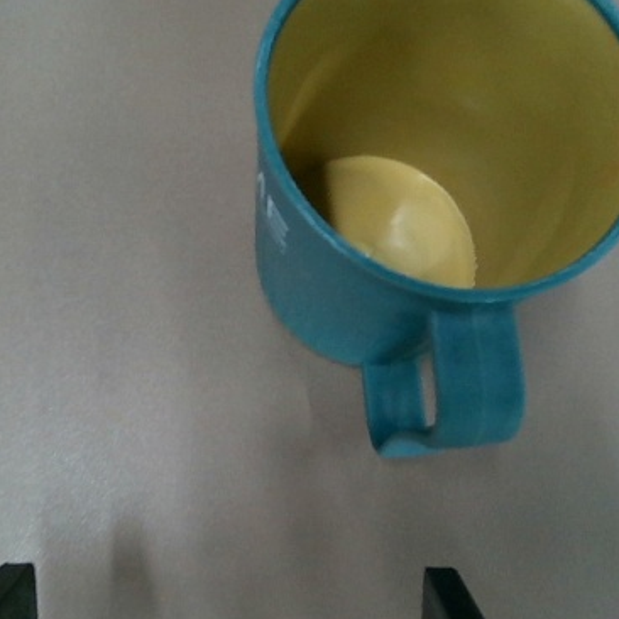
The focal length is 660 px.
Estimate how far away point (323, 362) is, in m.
0.206
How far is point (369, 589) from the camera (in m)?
0.192
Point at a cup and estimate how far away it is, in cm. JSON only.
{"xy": [459, 104], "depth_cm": 17.5}
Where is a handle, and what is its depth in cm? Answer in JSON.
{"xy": [474, 339], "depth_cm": 12.3}
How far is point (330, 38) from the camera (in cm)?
15.1
